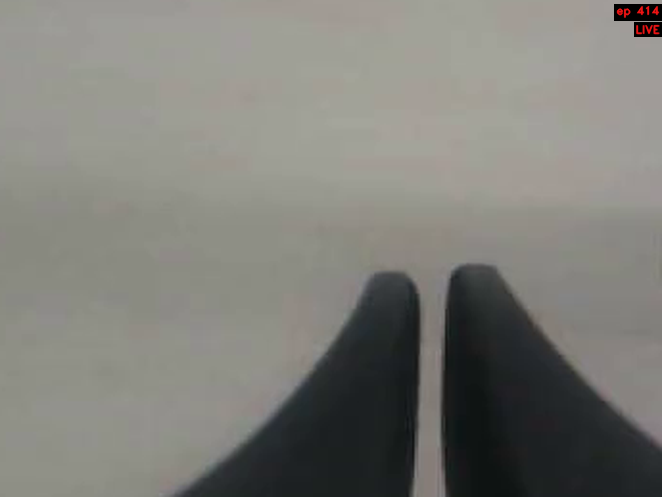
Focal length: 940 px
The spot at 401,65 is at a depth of fifty-two centimetres.
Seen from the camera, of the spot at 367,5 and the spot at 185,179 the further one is the spot at 367,5.
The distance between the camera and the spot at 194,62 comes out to fifty-three centimetres.
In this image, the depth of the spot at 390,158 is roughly forty-five centimetres.
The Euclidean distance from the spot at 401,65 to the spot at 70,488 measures twenty-nine centimetres.
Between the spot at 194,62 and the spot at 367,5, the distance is twelve centimetres.
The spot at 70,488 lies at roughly thirty-two centimetres from the camera.
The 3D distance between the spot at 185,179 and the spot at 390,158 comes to ten centimetres.
